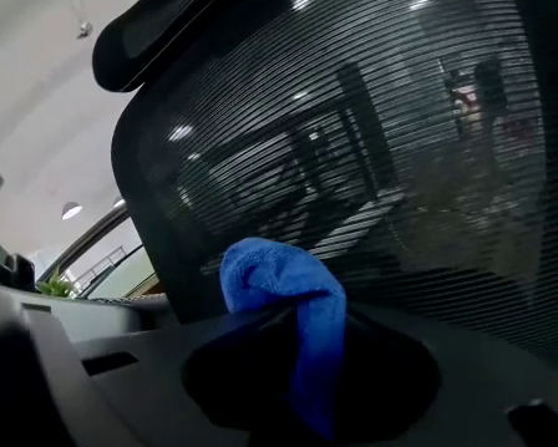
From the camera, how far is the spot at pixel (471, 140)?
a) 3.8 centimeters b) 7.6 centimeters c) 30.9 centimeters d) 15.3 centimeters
b) 7.6 centimeters
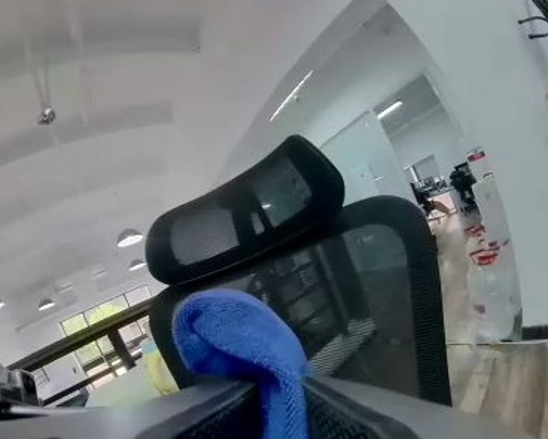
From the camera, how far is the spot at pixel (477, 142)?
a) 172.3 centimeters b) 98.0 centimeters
a) 172.3 centimeters
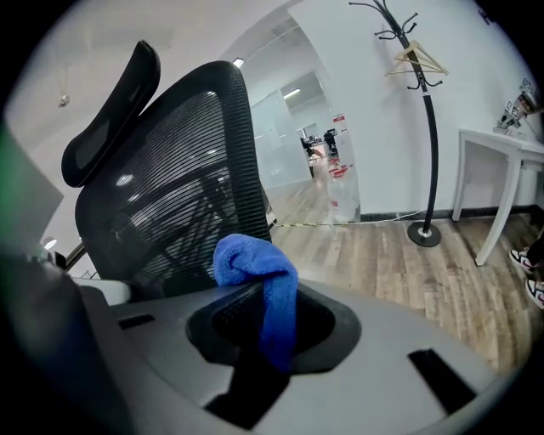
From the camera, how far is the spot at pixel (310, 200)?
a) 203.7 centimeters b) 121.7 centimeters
a) 203.7 centimeters
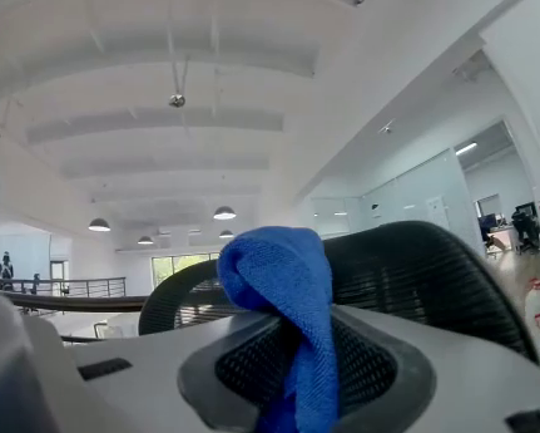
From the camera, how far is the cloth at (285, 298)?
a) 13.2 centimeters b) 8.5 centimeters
b) 8.5 centimeters
